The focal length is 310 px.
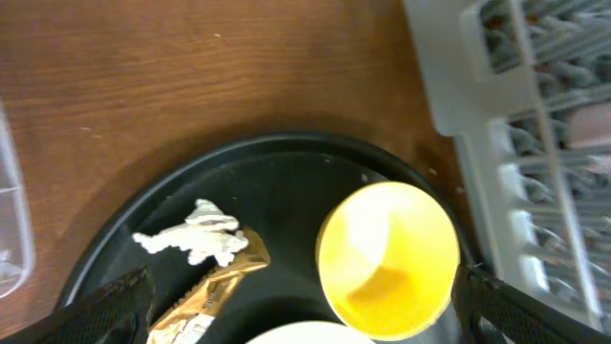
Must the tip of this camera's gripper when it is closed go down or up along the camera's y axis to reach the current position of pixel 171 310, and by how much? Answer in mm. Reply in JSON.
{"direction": "down", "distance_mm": 60}

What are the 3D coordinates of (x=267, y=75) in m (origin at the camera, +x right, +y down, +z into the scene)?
(-0.035, -0.088, 0.280)

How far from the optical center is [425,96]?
321 millimetres

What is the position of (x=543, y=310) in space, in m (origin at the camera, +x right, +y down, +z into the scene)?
(0.050, 0.029, 0.065)

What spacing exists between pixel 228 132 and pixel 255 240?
9.5cm

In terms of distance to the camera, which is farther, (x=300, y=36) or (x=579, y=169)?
(x=300, y=36)

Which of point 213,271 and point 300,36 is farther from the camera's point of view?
point 300,36

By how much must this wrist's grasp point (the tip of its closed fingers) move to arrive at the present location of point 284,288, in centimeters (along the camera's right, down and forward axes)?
(-1.9, 6.4, 16.8)

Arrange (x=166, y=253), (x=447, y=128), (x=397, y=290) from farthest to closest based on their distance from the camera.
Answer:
(x=447, y=128), (x=397, y=290), (x=166, y=253)

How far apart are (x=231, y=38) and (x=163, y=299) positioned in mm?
225

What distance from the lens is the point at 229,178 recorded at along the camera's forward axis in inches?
10.16

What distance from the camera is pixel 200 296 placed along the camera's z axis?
21.1 cm

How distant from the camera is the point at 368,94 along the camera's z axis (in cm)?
30.4

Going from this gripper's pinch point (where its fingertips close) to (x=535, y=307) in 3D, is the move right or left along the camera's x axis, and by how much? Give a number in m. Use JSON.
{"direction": "right", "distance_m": 0.050}

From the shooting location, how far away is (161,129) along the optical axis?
252 mm

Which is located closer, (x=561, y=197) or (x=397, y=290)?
(x=561, y=197)

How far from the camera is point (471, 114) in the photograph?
0.284 meters

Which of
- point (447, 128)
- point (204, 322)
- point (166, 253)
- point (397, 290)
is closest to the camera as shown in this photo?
point (204, 322)

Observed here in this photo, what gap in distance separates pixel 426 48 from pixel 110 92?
292 mm

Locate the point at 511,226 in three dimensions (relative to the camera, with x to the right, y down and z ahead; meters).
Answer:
(0.180, 0.047, 0.271)

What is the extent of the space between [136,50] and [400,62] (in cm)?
24.5

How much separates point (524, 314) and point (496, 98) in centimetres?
24.0

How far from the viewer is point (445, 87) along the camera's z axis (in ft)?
0.996

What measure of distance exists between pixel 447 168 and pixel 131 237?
0.971ft

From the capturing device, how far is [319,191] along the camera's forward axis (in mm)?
277

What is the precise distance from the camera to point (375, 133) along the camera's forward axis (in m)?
0.302

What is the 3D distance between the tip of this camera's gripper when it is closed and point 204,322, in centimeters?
15.6
